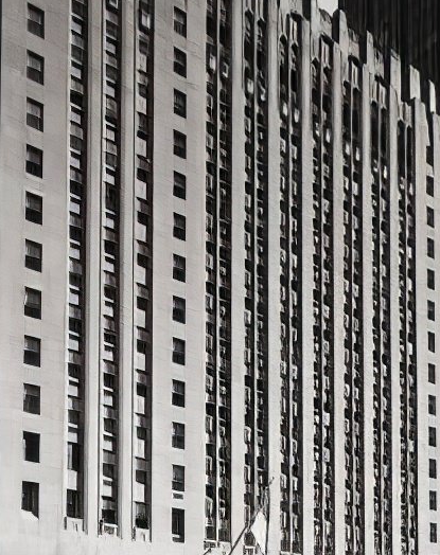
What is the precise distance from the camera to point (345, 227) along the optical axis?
113 feet

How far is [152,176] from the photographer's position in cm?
3169

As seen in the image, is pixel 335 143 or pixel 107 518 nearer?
pixel 107 518

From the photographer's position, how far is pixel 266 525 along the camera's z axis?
3315cm

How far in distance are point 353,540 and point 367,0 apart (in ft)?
44.7

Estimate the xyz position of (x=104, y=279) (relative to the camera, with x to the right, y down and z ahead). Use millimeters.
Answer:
(-2536, 33, 30152)

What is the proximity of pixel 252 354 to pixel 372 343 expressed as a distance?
10.1 ft

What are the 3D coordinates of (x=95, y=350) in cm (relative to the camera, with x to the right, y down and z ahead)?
(-265, 155, 2941)

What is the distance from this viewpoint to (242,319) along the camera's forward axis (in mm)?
33683

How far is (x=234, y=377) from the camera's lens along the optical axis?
33624 mm

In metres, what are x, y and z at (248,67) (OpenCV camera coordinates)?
(0.69, -5.04, 32.70)

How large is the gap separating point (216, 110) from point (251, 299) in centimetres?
473

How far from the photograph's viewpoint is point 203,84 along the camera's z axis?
3193 cm

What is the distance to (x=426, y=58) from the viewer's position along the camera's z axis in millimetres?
32229

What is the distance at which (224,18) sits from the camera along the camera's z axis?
32.1m

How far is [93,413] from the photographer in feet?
97.3

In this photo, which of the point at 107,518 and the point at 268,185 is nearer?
the point at 107,518

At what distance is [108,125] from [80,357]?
5.27 meters

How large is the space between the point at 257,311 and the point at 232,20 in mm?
7208

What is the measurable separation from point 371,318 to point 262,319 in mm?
2742

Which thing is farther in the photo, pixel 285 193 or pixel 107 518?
pixel 285 193
